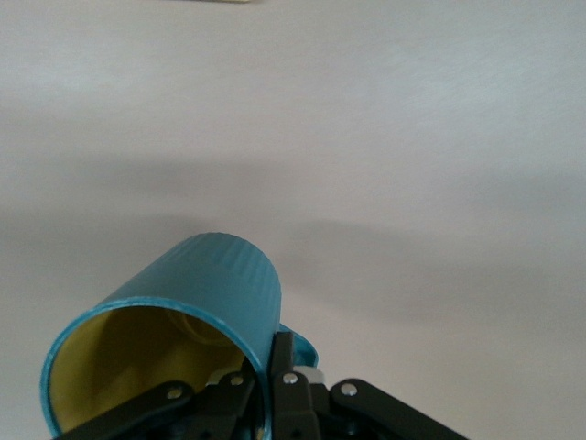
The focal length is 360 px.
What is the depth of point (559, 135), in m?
0.285
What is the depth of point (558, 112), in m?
0.281
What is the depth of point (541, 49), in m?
0.270
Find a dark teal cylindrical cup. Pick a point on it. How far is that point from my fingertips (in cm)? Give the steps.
Where the fingertips would meet: pixel (271, 350), depth ≈ 16.4 cm
Dark teal cylindrical cup: pixel (200, 312), depth ≈ 11.9 cm
Forward = object depth - fingertip depth = 11.9 - 16.4 = -4.5 cm
Right of the fingertips ≈ -2.1 cm
Down from the fingertips ≈ -2.9 cm
Distance = √(forward² + right² + down²) = √((-4.5)² + (-2.1)² + (-2.9)²) = 5.8 cm
